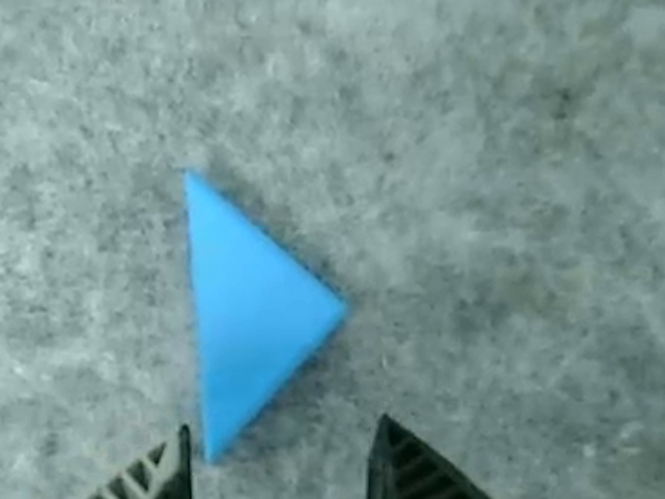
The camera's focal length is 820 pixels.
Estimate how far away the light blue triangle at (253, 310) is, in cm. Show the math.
Physical size ≈ 2.3 cm
Opposite edges: (196, 315), (344, 304)
Size in the image = sqrt((344 - 196)^2 + (315 - 304)^2) = 148 px
Distance = focal length * physical size / size in the image = 820 * 2.3 / 148 = 12.7 cm
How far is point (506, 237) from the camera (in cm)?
13.3
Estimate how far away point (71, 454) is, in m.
0.14
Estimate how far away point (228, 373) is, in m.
0.13
